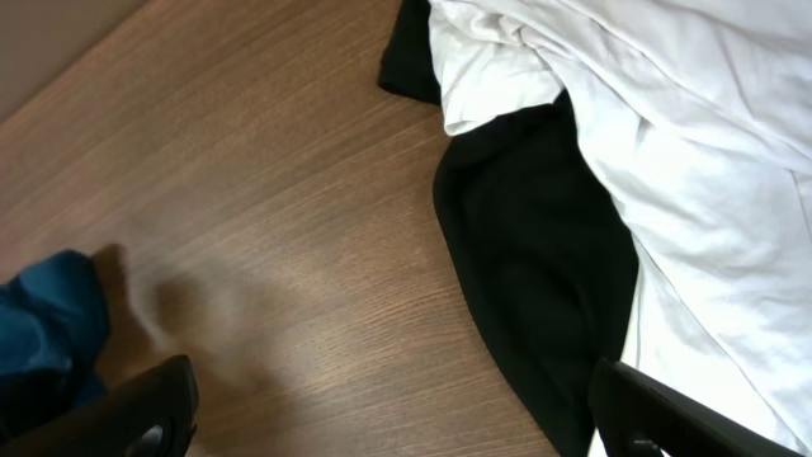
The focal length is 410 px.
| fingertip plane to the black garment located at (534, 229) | 15.0 cm |
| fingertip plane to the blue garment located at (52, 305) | 19.6 cm |
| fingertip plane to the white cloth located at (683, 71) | 16.0 cm |
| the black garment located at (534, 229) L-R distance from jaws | right 7.8 cm |
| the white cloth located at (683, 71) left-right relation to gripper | right |
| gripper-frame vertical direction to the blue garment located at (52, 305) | down |
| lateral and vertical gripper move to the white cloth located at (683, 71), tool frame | right 14.8 cm / up 5.7 cm |
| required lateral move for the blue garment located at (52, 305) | left |
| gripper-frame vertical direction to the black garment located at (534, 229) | down |
